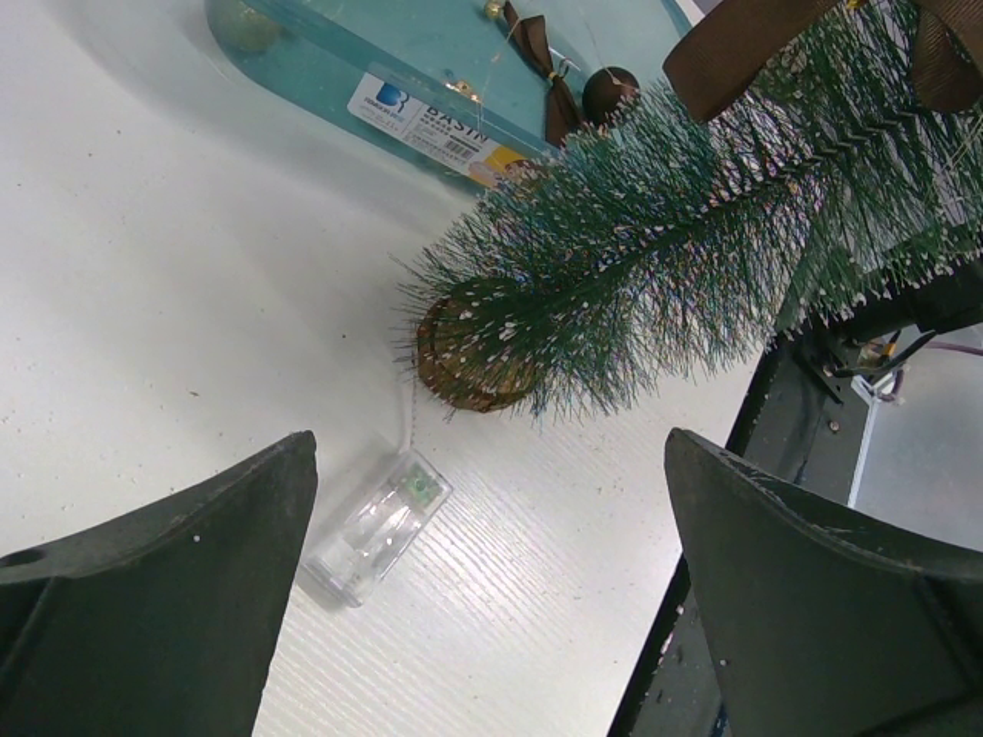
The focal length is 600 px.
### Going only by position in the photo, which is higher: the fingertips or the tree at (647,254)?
The tree at (647,254) is higher in the photo.

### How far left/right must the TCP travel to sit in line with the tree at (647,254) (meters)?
0.061 m to the right to line up with the tree at (647,254).

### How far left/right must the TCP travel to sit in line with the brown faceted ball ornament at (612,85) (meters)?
0.096 m to the right to line up with the brown faceted ball ornament at (612,85).

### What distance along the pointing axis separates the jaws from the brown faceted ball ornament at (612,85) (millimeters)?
401 mm.

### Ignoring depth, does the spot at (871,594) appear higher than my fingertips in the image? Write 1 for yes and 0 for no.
0.

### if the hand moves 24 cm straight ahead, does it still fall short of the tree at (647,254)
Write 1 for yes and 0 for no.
0

